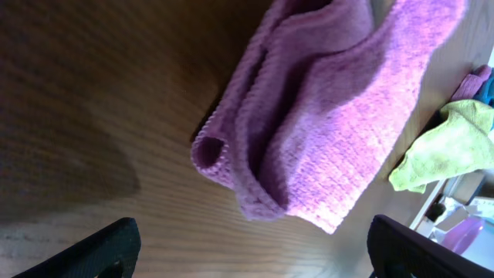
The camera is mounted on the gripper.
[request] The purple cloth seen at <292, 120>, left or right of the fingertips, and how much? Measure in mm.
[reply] 17 right
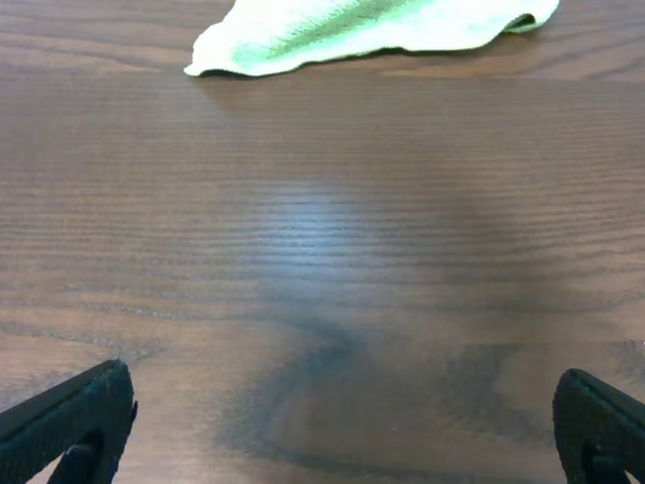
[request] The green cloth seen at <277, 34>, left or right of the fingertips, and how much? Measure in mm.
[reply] 39 left
